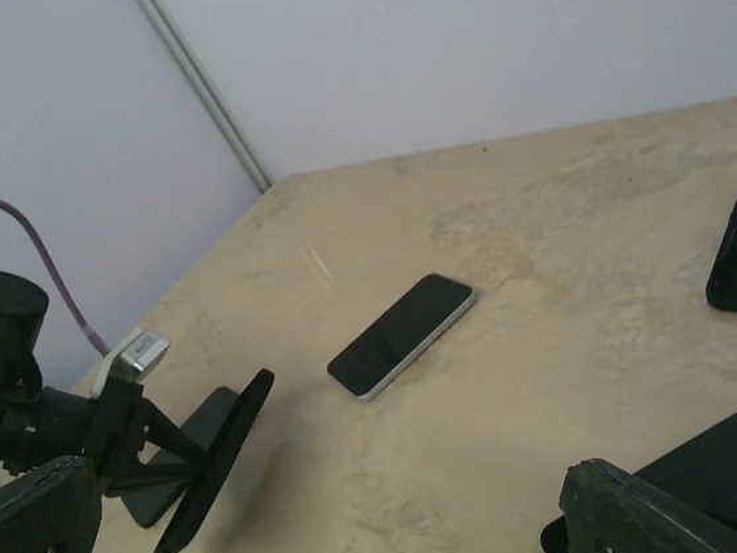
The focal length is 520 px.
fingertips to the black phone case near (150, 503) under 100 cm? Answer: yes
